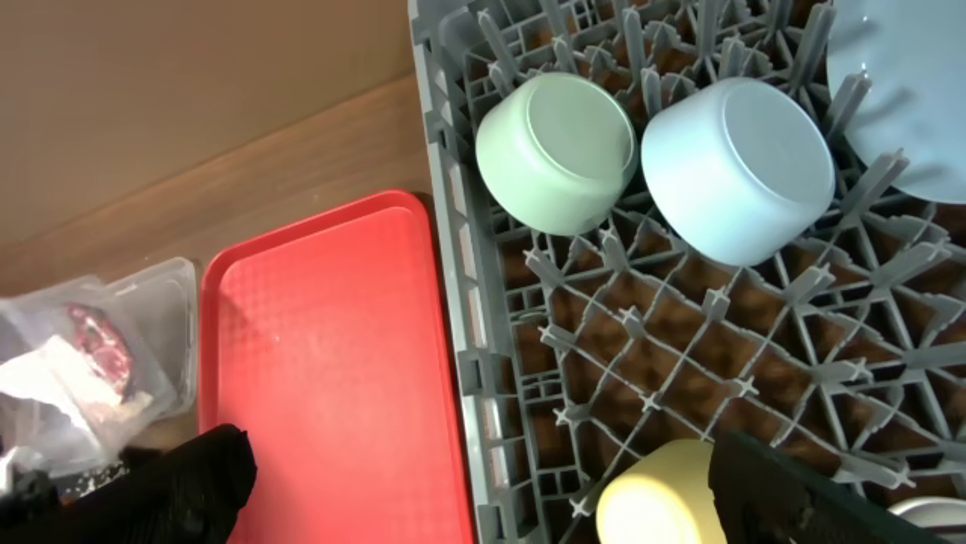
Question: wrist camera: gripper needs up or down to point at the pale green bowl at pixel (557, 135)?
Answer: Move the hand up.

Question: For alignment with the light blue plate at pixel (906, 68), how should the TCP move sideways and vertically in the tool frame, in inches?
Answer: Adjust 10.2 inches right and 2.4 inches up.

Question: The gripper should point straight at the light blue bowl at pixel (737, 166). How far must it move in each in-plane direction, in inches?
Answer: Shift 5.5 inches right and 0.5 inches up.

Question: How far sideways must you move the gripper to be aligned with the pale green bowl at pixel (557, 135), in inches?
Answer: About 2.0 inches right.

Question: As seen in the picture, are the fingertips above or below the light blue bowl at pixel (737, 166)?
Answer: The fingertips appear below the light blue bowl at pixel (737, 166) in the picture.

